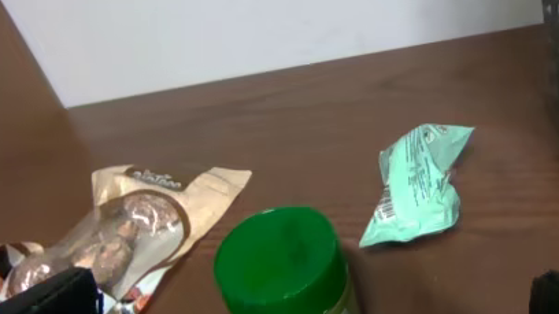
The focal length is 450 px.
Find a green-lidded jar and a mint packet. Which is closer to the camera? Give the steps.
Green-lidded jar: at (284, 280), depth ≈ 21.2 cm
Mint packet: at (417, 209), depth ≈ 29.3 cm
Compare the depths: 21.2 < 29.3
Closer: green-lidded jar
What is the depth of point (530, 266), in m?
0.28
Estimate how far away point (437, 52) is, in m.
0.57
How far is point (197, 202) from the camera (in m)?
0.40
